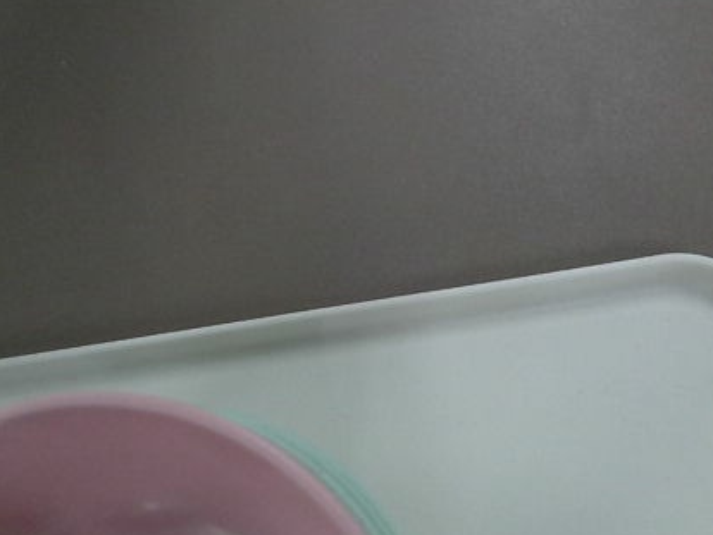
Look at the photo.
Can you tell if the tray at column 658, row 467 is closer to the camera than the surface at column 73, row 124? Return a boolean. true
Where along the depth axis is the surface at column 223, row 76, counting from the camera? 0.294 m
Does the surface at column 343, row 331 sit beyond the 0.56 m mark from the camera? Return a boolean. false
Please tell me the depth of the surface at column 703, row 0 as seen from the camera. 0.288 m
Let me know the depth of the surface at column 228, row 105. 0.291 m
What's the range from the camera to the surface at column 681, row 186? 0.272 m
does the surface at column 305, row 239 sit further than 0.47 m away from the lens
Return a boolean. false
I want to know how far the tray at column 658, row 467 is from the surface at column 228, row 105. 0.192 m
